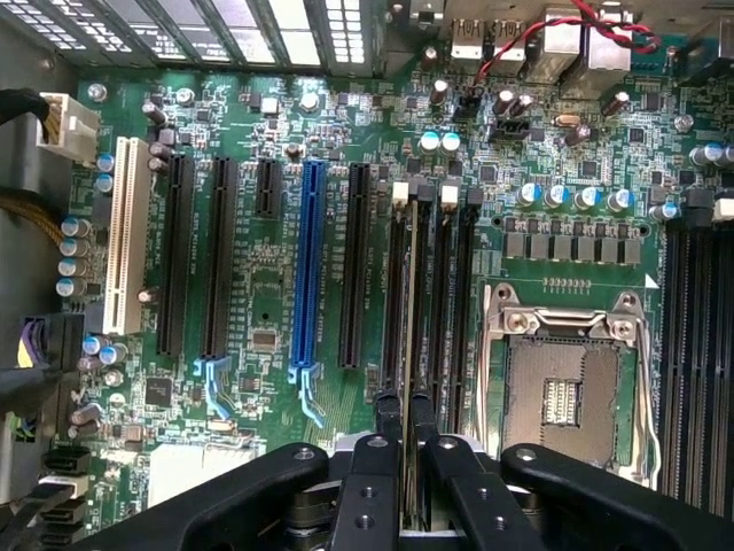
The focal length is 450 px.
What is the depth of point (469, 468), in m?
0.097
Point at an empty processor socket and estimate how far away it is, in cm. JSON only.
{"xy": [563, 385], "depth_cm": 20.0}
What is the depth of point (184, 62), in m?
0.205
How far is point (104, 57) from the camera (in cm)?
20.4
